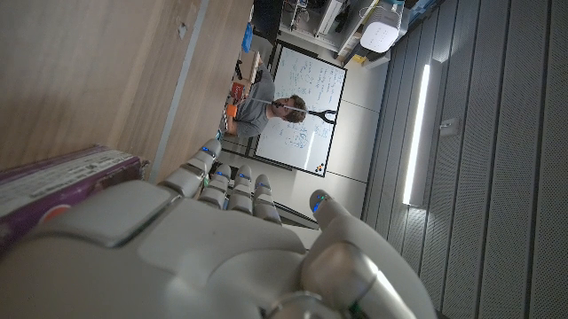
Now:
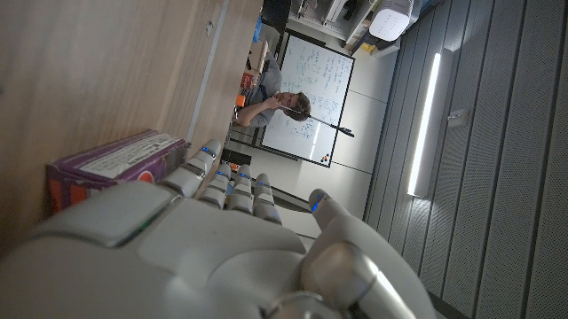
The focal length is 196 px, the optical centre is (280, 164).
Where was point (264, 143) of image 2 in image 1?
[257, 153]
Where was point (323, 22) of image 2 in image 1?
[315, 34]
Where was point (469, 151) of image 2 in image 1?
[461, 159]
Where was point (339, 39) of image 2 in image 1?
[331, 50]
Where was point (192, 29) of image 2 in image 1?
[157, 29]
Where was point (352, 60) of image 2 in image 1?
[344, 71]
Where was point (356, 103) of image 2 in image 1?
[349, 113]
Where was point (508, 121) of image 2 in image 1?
[499, 130]
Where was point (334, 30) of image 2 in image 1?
[326, 42]
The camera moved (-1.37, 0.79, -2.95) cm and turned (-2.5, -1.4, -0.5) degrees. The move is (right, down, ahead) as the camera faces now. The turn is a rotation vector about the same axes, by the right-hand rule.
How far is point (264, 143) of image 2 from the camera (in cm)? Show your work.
In image 1: (257, 153)
Lens distortion: small
Corrected for the turn = (257, 153) rotated by (2.5, 1.4, 0.5) degrees = (262, 144)
Disparity in x = 262 - 264 = -2 px, too small to triangulate
Estimated depth ≈ 205.0 cm
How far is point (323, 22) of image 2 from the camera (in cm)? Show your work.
In image 1: (315, 34)
Lens distortion: small, but non-square pixels can throw off triangulation
Estimated depth ≈ 223.0 cm
